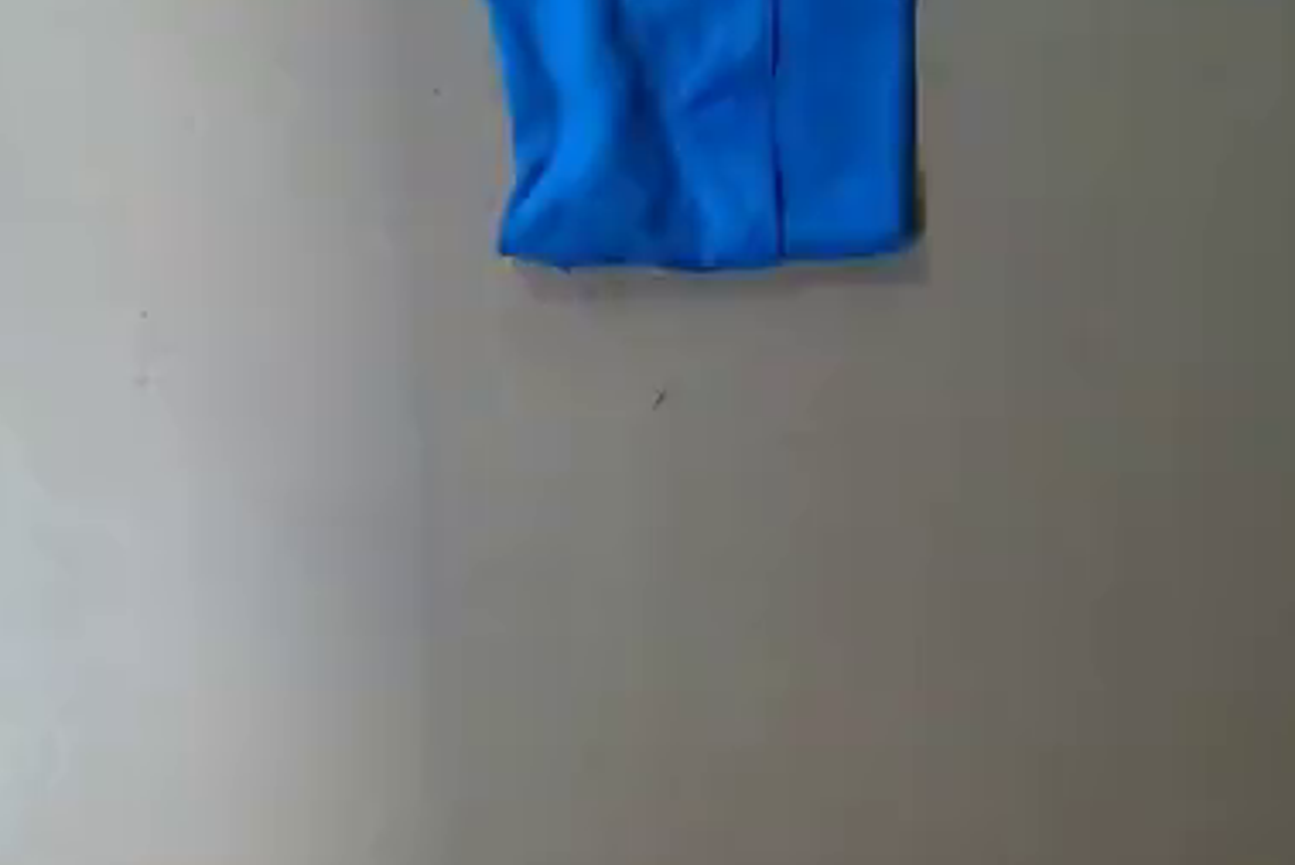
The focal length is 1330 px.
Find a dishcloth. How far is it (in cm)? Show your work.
Position in the image: (702, 76)
Edge pixels: (494, 43), (916, 9)
Size in pixels = √((916 - 494)² + (43 - 9)²) = 423 px
Actual size ≈ 17.1 cm
Distance from the camera = focal length · actual size / size in pixels = 1330 · 17.1 / 423 = 53.8 cm
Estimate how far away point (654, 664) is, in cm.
60.2
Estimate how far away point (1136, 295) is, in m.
0.558
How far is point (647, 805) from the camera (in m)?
0.618
